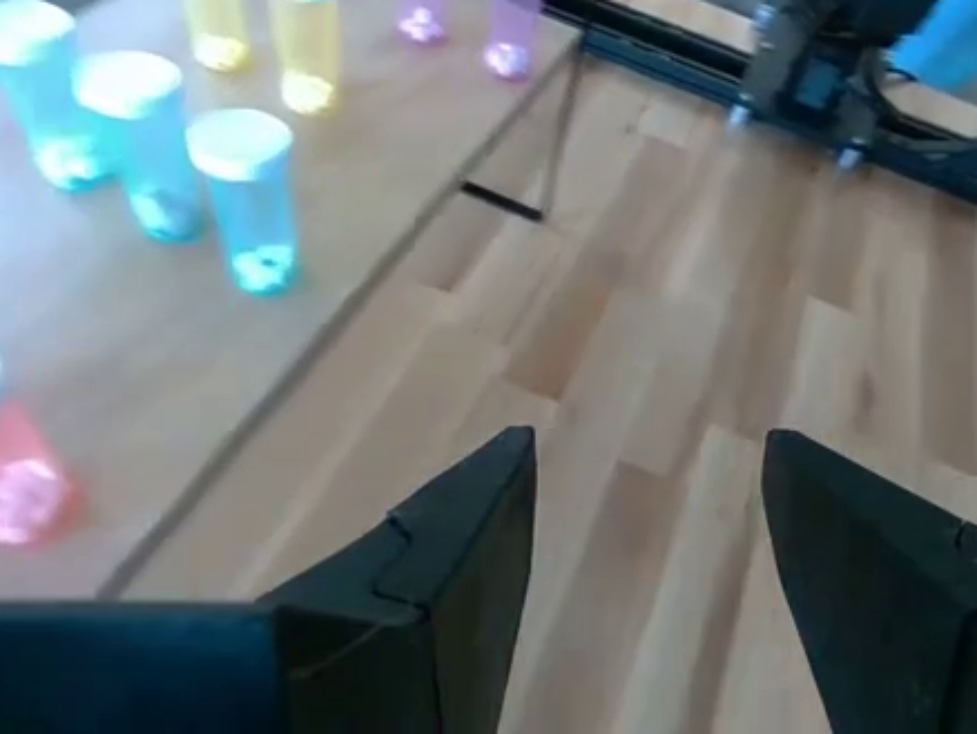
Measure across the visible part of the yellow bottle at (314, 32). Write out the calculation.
Physical span ≈ 2.6 cm
Opposite edges: (273, 32), (340, 32)
Apparent span = 340 - 273 = 67 px
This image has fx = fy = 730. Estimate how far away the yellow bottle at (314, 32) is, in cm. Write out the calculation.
Distance = focal length * physical span / apparent span = 730 * 2.6 / 67 = 28.3 cm
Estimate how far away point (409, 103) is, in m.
0.335
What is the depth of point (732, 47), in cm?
68.8
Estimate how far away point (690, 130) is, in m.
0.627
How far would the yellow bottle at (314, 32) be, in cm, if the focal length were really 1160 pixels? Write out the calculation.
Distance = focal length * physical span / apparent span = 1160 * 2.6 / 67 = 45.0 cm
